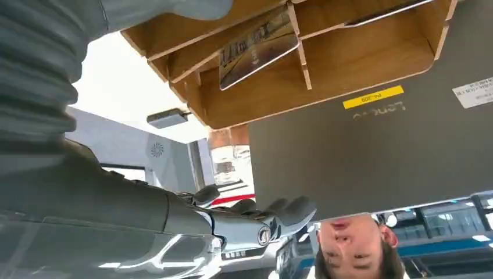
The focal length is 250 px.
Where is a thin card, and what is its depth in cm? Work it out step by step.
Position in the image: (252, 52)
Opposite edges: (219, 70), (292, 28)
Apparent span = √((292 - 219)² + (70 - 28)²) = 84 px
True span ≈ 5.3 cm
Distance = focal length × true span / apparent span = 250 × 5.3 / 84 = 15.8 cm
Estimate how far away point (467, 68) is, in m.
0.297
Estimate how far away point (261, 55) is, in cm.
14.4
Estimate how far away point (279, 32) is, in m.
0.144
